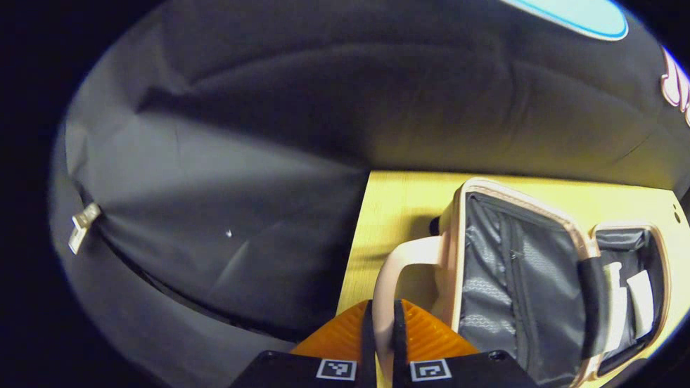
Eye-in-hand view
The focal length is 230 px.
The z-distance from the camera to pixel column 369, row 100 is 9.3 in.
From the viewpoint of this photo, pixel column 546, row 72 is 5.0 in away.
The estimated depth of pixel column 432, row 122 from the camera is 10.0 in.
Measured in 3D, the distance from pixel column 357, row 123 to pixel column 546, row 72 is 9.4 in.
Measured from the camera, the closer of pixel column 357, row 123 and pixel column 418, row 95 is pixel column 418, row 95.
From the lens, pixel column 506, row 89 is about 6.7 in away.
The range from the camera to pixel column 567, row 114 is 6.3 in.
The vector from pixel column 369, row 100 to pixel column 432, row 122 has a length of 3.3 in.
